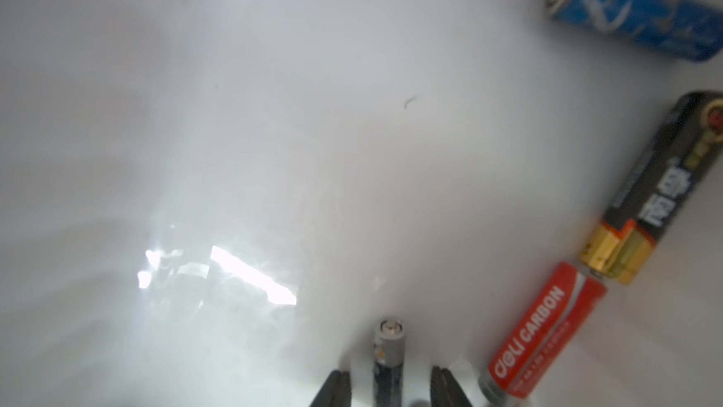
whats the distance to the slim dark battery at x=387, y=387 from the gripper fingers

Measured from the fingertips, the slim dark battery at x=387, y=387 is 6 mm away.

